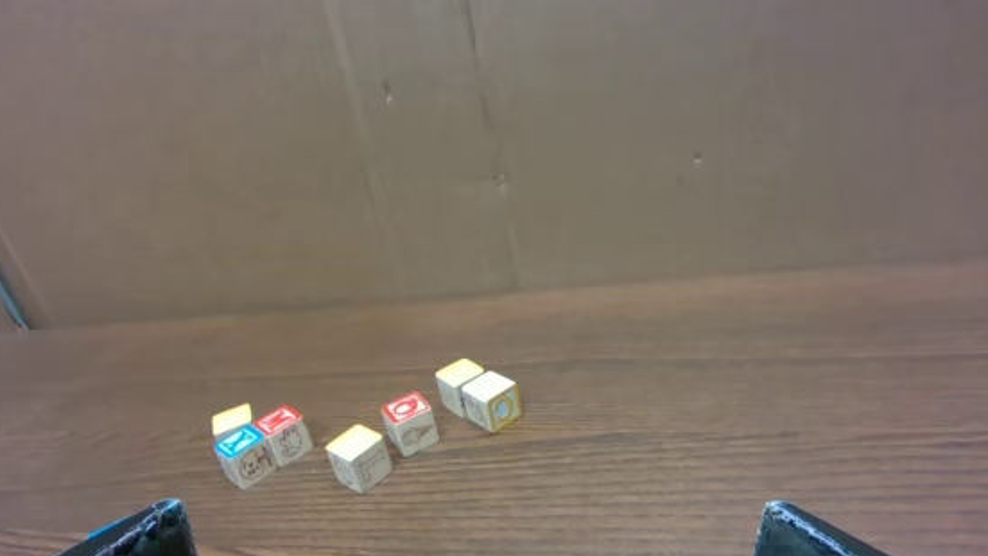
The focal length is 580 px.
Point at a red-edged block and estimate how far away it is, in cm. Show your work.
Pixel: (282, 427)
Endpoints: (272, 411), (300, 457)
Span in the image = √((300 − 272)² + (457 − 411)²) = 54 px
Real span ≈ 4.2 cm
Distance = focal length × real span ÷ span in the image = 580 × 4.2 ÷ 54 = 45.1 cm
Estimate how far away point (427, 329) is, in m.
0.612
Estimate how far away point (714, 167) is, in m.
0.541
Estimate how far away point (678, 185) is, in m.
0.558
